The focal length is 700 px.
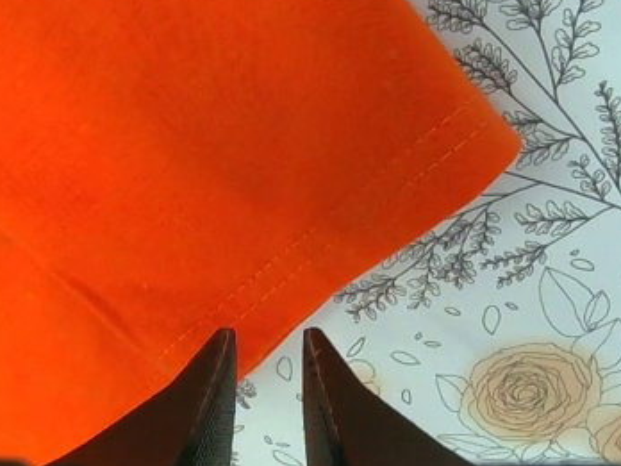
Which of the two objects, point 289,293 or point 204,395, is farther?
point 289,293

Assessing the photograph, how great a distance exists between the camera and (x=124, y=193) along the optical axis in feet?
0.60

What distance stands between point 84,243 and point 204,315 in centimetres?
3.9

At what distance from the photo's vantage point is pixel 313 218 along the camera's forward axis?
0.18 metres

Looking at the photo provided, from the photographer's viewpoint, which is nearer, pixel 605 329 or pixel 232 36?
pixel 232 36

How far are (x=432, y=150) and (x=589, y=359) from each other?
84 millimetres

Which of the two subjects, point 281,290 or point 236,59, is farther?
point 281,290

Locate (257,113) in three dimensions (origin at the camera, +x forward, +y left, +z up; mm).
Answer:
(172, 13, 29)

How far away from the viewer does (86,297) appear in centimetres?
20.0

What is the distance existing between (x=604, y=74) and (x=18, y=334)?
0.581 feet

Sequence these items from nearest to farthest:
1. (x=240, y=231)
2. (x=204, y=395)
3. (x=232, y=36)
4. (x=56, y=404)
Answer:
(x=204, y=395), (x=232, y=36), (x=240, y=231), (x=56, y=404)

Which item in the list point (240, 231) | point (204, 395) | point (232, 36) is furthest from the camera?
point (240, 231)

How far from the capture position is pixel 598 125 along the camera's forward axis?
0.17 m

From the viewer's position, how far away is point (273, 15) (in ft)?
0.53

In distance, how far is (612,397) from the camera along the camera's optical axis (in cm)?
21.3

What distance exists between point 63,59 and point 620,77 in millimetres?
132

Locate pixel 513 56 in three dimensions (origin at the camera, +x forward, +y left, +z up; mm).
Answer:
(166, -47, 41)

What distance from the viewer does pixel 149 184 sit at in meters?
0.18

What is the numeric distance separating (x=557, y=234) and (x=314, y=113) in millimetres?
72

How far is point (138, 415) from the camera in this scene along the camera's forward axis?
0.310ft

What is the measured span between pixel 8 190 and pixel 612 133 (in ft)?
0.51

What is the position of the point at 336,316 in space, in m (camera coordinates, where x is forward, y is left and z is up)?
(0.205, -0.007, -0.024)

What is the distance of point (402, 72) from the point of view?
0.17 meters
